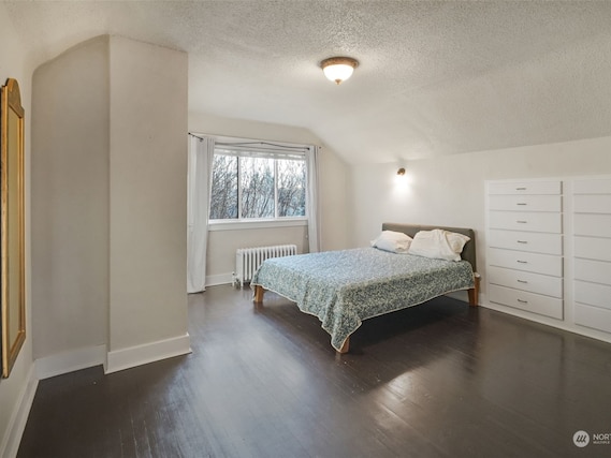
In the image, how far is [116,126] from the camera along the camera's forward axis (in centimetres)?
256

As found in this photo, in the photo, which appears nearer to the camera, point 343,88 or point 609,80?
point 609,80

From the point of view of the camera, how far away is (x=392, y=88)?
11.8 feet

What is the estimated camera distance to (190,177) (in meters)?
4.66

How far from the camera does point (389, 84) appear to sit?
3.49 m

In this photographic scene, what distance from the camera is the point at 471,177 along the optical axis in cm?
420

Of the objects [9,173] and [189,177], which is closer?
[9,173]

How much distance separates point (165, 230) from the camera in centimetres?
279

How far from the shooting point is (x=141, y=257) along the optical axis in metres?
2.69

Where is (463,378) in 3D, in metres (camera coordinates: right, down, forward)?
(1.12, 1.06, 2.45)

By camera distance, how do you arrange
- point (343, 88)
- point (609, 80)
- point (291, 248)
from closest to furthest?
point (609, 80) < point (343, 88) < point (291, 248)

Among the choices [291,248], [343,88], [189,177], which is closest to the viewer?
[343,88]

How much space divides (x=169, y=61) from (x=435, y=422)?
10.2ft

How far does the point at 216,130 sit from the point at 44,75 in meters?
2.44

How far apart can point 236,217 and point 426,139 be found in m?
2.89

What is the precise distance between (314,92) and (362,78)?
68 cm

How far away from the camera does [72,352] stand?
2.60 m

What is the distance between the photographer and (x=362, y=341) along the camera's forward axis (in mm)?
3108

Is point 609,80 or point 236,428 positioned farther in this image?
point 609,80

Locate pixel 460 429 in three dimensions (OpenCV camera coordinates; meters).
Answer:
(0.85, 1.11, 1.91)

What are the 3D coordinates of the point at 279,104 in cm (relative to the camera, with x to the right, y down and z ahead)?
(-32, -154, 432)

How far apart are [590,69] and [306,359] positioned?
318cm

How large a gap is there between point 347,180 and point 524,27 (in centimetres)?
399
